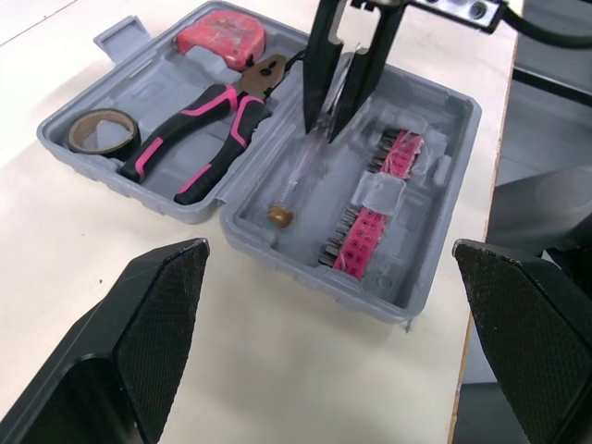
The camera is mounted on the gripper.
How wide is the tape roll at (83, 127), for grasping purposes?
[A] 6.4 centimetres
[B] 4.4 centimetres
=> B
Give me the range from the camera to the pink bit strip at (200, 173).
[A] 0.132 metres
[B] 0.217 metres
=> B
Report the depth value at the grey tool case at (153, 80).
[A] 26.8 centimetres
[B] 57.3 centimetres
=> A
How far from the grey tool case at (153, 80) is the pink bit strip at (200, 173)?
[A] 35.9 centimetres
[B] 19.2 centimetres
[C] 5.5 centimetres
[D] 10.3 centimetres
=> D
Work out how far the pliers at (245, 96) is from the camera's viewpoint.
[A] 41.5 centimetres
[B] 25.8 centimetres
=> B
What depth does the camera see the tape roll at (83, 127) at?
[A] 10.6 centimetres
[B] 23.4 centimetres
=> B
